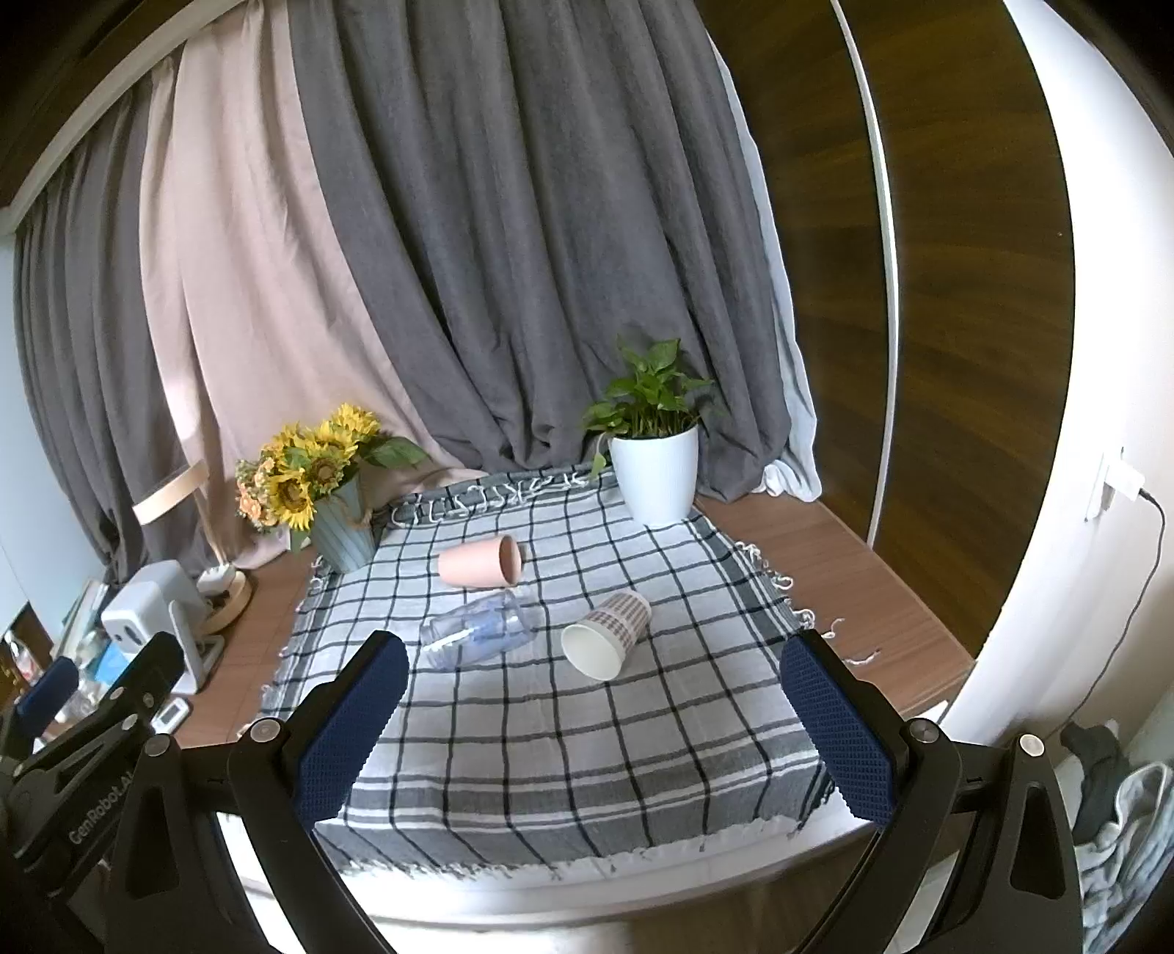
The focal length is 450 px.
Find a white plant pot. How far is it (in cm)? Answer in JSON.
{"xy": [654, 468], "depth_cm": 64.3}
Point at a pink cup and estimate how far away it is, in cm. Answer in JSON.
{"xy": [491, 561], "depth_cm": 59.1}
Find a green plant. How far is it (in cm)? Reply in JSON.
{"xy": [646, 402], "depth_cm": 63.0}
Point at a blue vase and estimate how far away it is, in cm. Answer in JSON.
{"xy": [340, 531], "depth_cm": 67.4}
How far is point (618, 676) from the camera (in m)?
0.460
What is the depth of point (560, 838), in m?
0.336
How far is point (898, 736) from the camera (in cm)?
6.2
